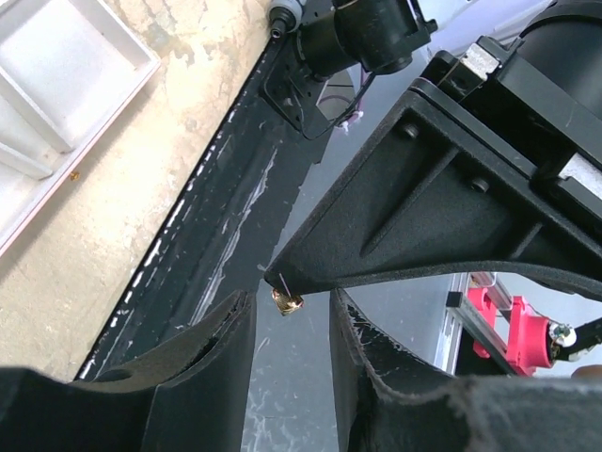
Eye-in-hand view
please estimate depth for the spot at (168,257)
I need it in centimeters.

33.8 cm from the camera.

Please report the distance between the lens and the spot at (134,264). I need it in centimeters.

Around 31.9 cm.

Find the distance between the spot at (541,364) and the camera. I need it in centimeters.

85.0 cm from the camera.

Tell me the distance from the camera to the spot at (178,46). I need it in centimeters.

Depth: 36.4 cm.

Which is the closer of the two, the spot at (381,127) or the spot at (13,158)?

The spot at (381,127), it seems.

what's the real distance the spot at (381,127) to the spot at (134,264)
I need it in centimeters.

Looks like 25.3 cm.

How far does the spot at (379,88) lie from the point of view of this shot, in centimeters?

I'd say 59.7 cm.

